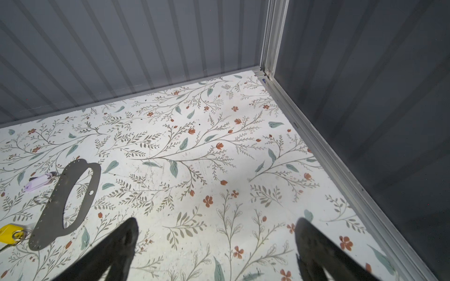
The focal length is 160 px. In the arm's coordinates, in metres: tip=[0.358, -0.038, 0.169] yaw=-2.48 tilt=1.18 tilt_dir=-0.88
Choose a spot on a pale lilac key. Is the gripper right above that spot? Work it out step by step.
Pale lilac key: at (39, 182)
Going straight down, the gripper lands at: (226, 259)
Gap right in the picture ~ -0.361 m
Gap up in the picture ~ 0.111 m
Picture right, in the arm's axes = (cos(yaw), sin(yaw)) = (cos(-2.48), sin(-2.48)) = (-0.789, -0.614)
Picture up, in the arm's axes = (-sin(yaw), cos(yaw)) = (0.614, -0.789)
Move = gap right * picture right + gap up * picture up = -0.361 * (-0.789, -0.614) + 0.111 * (0.614, -0.789) = (0.353, 0.134) m
Target = tip + move = (0.358, -0.038) + (0.353, 0.134) = (0.711, 0.096) m
Length of the move = sqrt(0.353**2 + 0.134**2) = 0.378 m
Lined up (within 0.02 m)? 0.378 >= 0.02, so no
